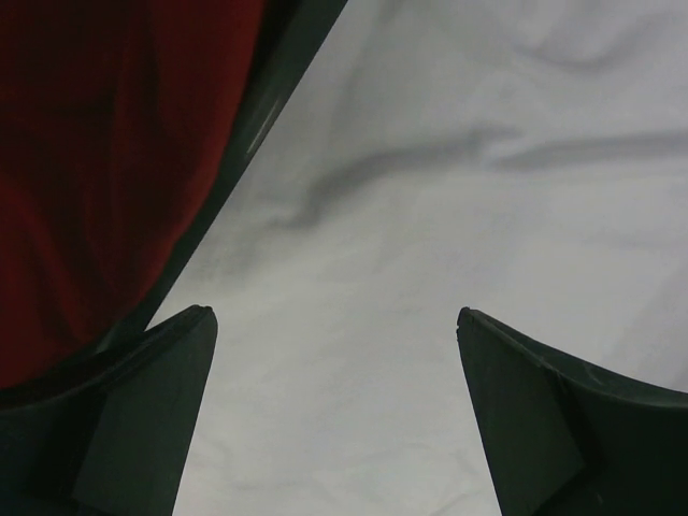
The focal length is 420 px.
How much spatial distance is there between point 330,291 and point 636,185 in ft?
0.58

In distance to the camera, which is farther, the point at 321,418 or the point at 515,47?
the point at 321,418

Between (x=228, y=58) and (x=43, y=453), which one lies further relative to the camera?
(x=228, y=58)

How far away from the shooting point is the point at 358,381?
24.6 centimetres

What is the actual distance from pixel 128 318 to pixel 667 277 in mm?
324

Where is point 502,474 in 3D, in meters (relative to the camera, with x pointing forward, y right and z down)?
(0.108, 0.041, 0.056)

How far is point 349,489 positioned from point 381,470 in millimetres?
27

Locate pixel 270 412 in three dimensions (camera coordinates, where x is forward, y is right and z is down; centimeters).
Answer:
(23.8, -4.2, 8.6)

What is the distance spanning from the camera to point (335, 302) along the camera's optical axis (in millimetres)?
210

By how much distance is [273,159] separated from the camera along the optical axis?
0.16 m

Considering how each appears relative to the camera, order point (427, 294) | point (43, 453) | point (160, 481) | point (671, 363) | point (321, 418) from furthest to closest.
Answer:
point (671, 363), point (321, 418), point (427, 294), point (160, 481), point (43, 453)

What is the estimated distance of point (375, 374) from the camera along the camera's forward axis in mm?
247

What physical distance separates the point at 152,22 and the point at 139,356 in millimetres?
86

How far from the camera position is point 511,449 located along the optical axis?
103 millimetres

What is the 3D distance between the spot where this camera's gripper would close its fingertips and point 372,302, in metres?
0.07

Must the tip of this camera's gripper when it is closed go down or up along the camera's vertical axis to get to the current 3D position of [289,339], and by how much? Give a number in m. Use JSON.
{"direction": "down", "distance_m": 0.022}

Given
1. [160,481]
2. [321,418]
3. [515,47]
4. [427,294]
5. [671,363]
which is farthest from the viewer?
[671,363]

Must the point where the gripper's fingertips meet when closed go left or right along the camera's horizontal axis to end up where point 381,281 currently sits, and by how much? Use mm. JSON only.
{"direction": "right", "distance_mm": 21}

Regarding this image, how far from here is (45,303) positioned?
0.439ft

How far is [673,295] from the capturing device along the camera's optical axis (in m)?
0.30

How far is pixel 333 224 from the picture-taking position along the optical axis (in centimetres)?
18.5

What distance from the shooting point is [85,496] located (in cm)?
7.5

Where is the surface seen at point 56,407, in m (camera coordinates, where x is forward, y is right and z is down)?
(0.065, -0.045, 0.023)

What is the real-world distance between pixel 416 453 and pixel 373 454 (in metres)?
0.04

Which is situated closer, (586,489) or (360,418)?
(586,489)

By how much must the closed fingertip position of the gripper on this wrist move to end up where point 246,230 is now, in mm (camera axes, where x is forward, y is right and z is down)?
(25, -37, -31)
